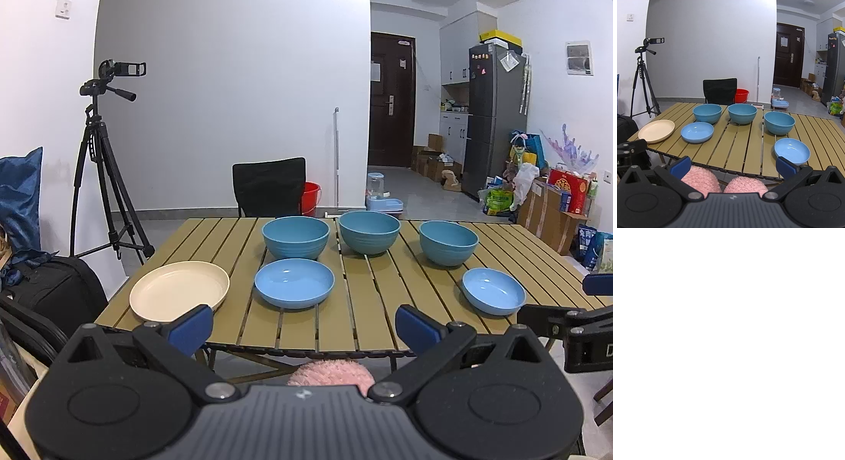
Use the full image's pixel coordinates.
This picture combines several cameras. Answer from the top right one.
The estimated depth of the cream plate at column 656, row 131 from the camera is 0.58 meters.
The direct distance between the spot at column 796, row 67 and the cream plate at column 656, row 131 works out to 4.36 meters.
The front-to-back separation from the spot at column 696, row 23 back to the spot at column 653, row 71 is 0.56 meters.
